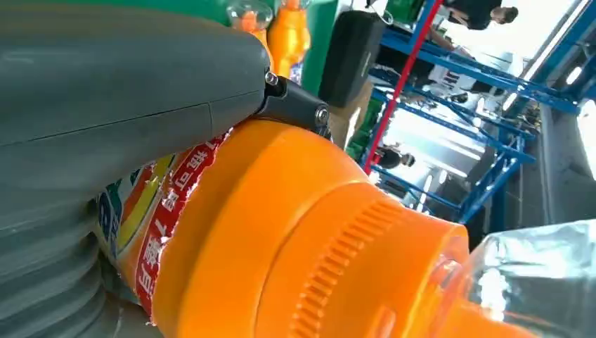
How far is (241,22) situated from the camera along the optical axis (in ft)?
1.25
